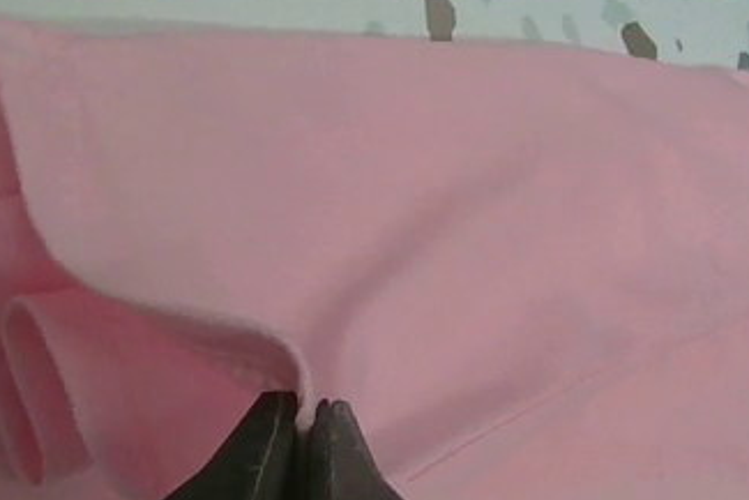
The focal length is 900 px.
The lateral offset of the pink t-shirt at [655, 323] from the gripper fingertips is 4.2 inches to the right.
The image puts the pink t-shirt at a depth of 11.5 inches.
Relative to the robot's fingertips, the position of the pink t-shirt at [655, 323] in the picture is higher.
